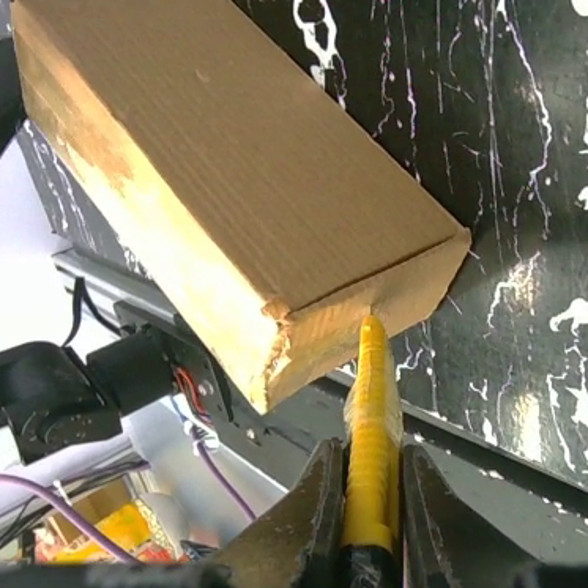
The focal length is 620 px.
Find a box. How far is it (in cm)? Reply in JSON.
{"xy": [265, 210], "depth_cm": 20.8}
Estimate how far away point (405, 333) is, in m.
0.297
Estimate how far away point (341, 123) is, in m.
0.250
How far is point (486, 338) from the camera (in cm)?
25.8
